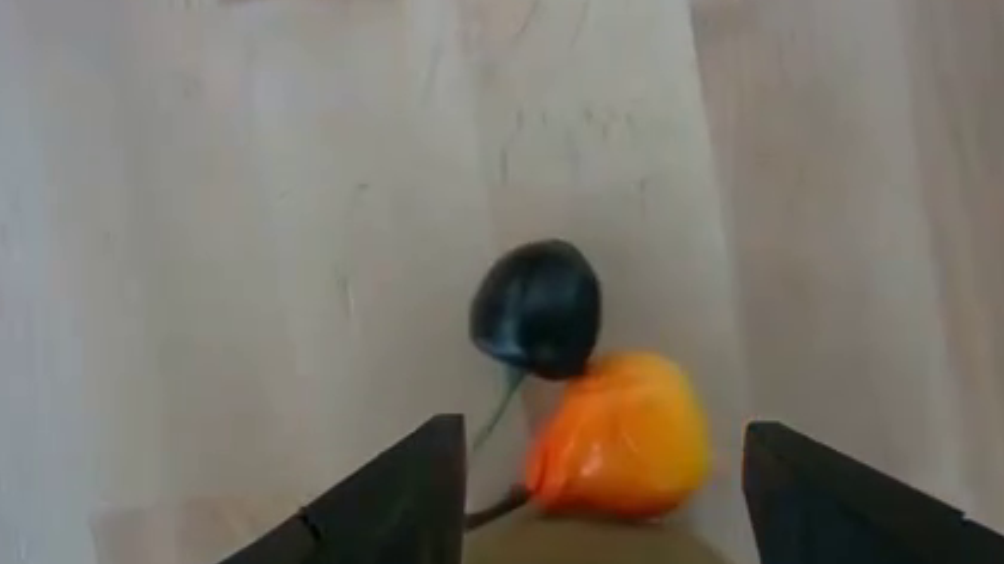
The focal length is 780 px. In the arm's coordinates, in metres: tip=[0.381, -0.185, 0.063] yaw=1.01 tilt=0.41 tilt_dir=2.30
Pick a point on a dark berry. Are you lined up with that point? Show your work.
Dark berry: at (536, 307)
Spot straight below the gripper: (581, 433)
Error right in the image ≈ -0.008 m
Error up in the image ≈ 0.022 m
Image right, in the arm's axes = (cos(yaw), sin(yaw)) = (cos(1.01), sin(1.01)) = (0.532, 0.847)
Image up, in the arm's axes = (-sin(yaw), cos(yaw)) = (-0.847, 0.532)
Move = error right · image right + error up · image up = -0.008 · (0.532, 0.847) + 0.022 · (-0.847, 0.532) = (-0.023, 0.005) m
New position = tip + move = (0.381, -0.185) + (-0.023, 0.005) = (0.358, -0.180) m
Distance to move = √((-0.023)² + 0.005²) = 0.024 m
Lined up (within 0.02 m)? 0.024 ≥ 0.02, so no
